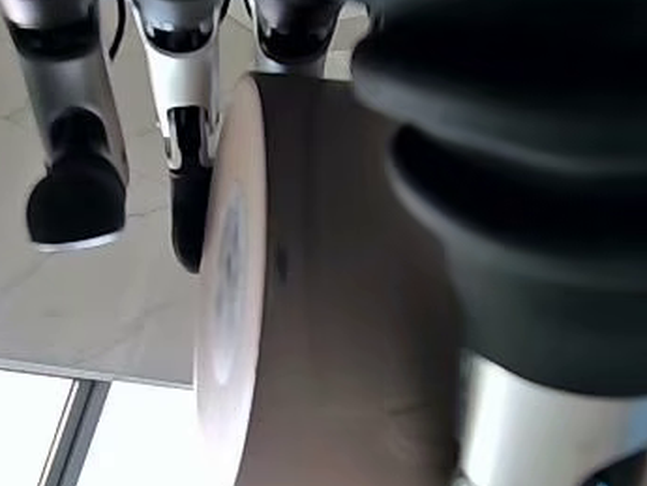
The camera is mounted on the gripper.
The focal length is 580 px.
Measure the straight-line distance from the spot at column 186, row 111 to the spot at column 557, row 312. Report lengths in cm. Approximately 10.4 cm.
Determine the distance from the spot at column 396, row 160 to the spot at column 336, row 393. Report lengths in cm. Approximately 3.5 cm.
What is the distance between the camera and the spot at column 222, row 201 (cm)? Approximately 11.4 cm.
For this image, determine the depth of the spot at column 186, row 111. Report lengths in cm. Approximately 13.9 cm.
